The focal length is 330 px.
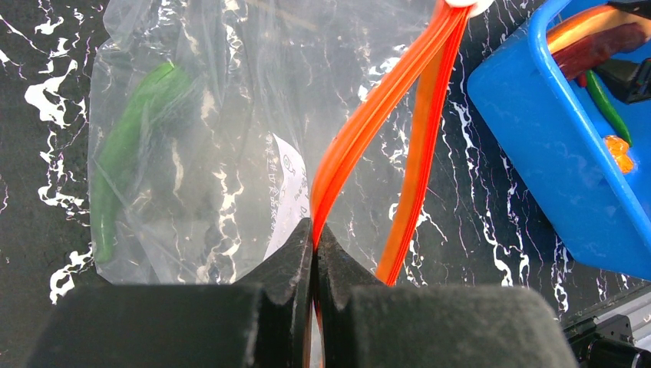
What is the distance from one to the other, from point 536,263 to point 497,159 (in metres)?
0.158

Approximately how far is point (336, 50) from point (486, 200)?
273mm

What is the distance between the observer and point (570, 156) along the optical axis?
1.200 ft

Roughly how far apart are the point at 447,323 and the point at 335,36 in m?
0.387

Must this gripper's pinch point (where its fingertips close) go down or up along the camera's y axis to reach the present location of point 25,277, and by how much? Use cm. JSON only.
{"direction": "down", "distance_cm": 5.0}

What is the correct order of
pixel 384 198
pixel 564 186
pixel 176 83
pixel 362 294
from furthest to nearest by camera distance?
pixel 564 186, pixel 384 198, pixel 176 83, pixel 362 294

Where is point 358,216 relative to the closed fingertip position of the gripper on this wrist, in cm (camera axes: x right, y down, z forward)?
(4.5, 1.3, 21.4)

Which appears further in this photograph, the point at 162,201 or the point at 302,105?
the point at 302,105

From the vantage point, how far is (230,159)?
31.7 centimetres

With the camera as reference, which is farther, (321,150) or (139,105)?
(321,150)

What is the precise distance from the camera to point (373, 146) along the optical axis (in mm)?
378

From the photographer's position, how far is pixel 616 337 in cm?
50.7

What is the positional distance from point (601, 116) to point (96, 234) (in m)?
0.726

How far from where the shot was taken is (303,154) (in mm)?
346

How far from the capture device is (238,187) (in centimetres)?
31.8

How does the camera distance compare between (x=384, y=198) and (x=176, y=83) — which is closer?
(x=176, y=83)

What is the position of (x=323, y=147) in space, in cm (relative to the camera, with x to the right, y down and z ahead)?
(0.4, -4.2, 35.5)

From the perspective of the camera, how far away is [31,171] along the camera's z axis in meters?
0.258

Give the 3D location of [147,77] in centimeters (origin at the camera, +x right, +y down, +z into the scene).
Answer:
(-15.5, -9.9, 29.6)

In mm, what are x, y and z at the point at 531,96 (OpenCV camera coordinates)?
(228, -97, 353)

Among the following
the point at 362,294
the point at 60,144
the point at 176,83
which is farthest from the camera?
the point at 176,83

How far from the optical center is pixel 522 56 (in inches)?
13.23

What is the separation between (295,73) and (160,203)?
187mm

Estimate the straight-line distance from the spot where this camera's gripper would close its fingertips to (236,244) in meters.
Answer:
0.184

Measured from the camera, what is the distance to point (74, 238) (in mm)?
265

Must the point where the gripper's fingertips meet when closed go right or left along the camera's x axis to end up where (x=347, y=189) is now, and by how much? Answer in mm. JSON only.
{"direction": "right", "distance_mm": 32}

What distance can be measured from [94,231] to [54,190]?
0.045 metres
